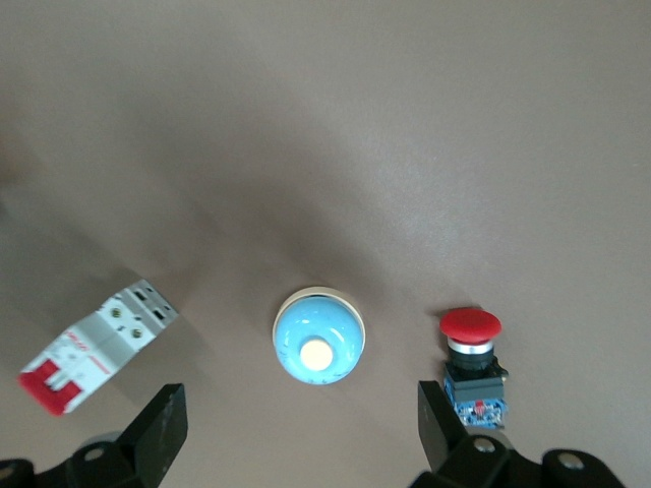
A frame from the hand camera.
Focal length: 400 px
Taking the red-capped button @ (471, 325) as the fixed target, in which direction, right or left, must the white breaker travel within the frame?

right

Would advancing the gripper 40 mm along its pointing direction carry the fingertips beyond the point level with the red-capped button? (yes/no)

No

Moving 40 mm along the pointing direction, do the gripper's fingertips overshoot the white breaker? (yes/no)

No

